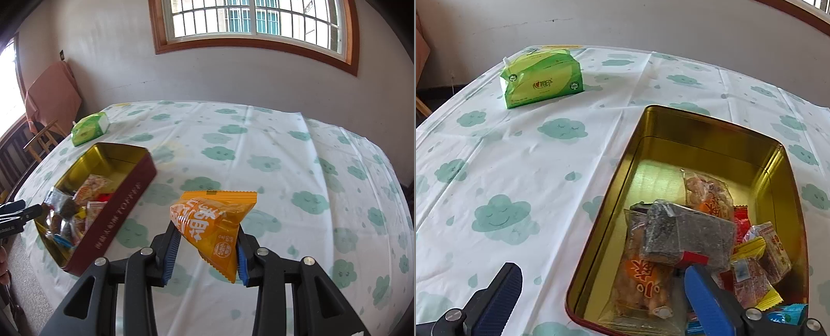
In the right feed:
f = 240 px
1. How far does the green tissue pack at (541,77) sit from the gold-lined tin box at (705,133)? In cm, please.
26 centimetres
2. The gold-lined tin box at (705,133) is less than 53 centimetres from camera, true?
Yep
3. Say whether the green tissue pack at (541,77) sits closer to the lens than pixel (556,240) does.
Nope
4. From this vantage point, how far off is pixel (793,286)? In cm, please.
14 centimetres
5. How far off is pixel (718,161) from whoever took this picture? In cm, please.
28 centimetres
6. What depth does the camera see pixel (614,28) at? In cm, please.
111 centimetres
